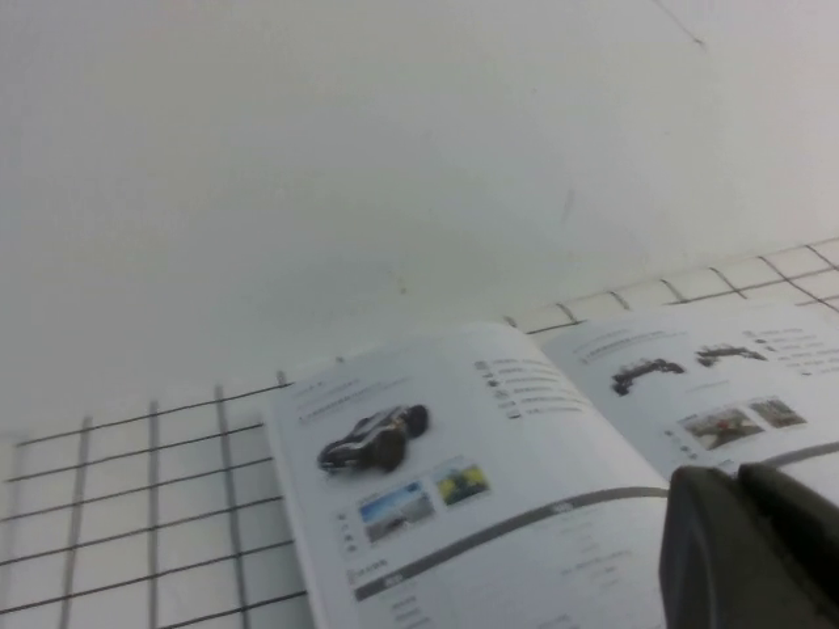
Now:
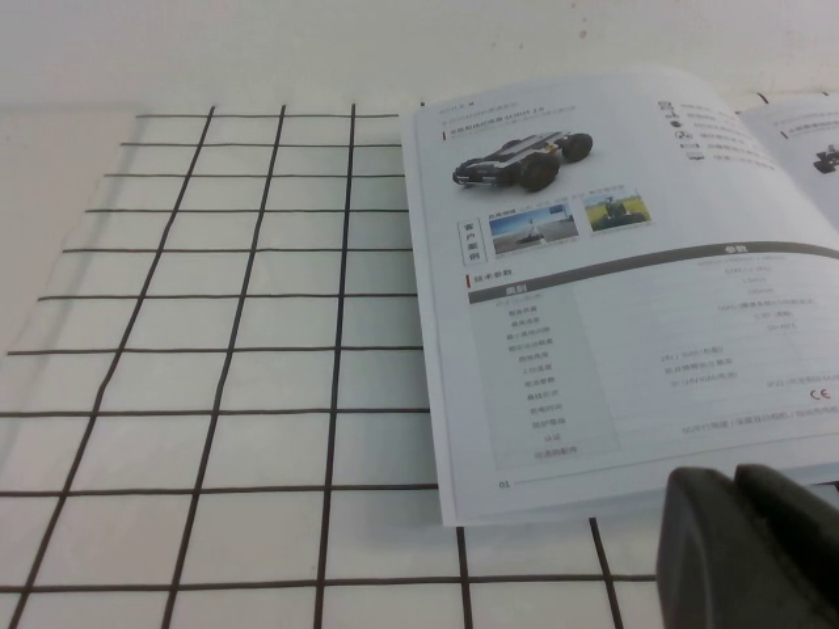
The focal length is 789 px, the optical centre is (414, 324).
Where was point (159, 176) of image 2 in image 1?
[48, 510]
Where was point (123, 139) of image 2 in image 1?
[8, 476]
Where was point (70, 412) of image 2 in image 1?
out of view
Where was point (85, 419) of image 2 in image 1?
out of view
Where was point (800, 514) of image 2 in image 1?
on the gripper
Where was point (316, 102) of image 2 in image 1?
[184, 394]
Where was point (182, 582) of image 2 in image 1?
out of view
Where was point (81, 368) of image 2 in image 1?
out of view
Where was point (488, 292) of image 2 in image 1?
[370, 587]
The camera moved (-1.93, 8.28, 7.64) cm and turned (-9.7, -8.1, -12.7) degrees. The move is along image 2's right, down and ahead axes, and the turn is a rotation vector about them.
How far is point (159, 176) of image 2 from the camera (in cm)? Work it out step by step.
Match in image 1: (48, 510)
Lens distortion: small
Corrected for the turn = (48, 510) rotated by (9.7, 8.1, 12.7) degrees = (165, 301)
Disparity in y = 301 − 176 = 125 px
Pixels from centre = 301 − 324 = -23 px
Depth = (focal length × move down − pixels from centre × move ahead) ÷ disparity = (789 × 8.28 − (-23) × 7.64) ÷ 125 = (6532.92 − (-175.72)) ÷ 125 = 6708.64 ÷ 125 = 53.7 cm
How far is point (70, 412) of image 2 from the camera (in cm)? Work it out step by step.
Match in image 1: out of view, so can't triangulate
Depth ≈ 37.4 cm
